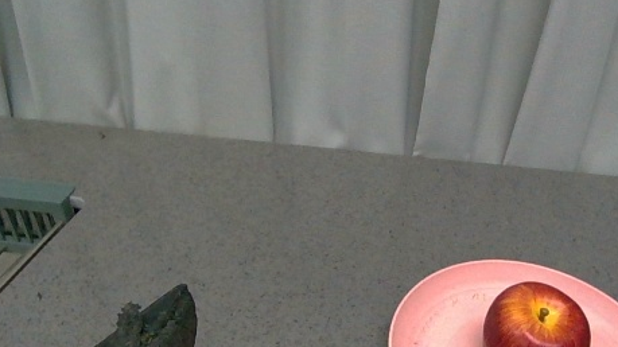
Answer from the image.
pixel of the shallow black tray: Shallow black tray not found
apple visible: Yes
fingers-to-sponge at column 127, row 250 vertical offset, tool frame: Not in view
